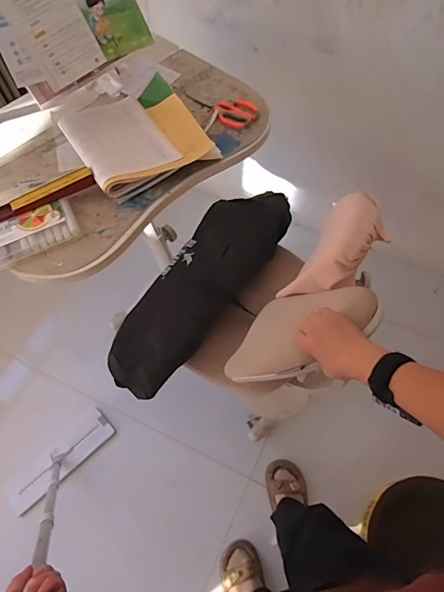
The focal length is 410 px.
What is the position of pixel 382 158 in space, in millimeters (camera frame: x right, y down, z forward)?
(602, -515, 1530)

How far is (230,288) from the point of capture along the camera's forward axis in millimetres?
1050

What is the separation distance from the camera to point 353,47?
3.850 ft

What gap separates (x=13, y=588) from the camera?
51.0cm

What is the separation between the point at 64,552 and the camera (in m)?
1.30

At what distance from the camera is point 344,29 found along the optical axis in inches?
44.68

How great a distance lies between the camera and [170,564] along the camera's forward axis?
4.406 feet

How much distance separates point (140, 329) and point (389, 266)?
1167 millimetres

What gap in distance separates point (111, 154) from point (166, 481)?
1110mm

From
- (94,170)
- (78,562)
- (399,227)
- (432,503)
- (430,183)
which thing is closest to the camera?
(94,170)

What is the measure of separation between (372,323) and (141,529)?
118.1 cm

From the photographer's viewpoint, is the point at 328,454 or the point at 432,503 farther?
the point at 328,454

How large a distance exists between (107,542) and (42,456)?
0.36 meters

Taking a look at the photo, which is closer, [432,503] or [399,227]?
[432,503]

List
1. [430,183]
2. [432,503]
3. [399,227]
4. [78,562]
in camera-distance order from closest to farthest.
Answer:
1. [432,503]
2. [78,562]
3. [430,183]
4. [399,227]

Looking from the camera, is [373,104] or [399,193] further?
[399,193]

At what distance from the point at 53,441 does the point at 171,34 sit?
56.70 inches

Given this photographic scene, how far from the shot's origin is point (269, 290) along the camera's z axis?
3.659 ft

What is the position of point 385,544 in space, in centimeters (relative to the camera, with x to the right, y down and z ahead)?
(47.4, 71.9, 118.3)

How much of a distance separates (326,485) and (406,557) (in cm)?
34.6

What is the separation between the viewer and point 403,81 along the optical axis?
1.23 meters

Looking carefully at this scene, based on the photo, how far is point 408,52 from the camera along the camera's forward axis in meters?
1.15

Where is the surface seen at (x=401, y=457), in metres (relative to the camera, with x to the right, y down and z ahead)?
(0.598, 0.539, 1.361)
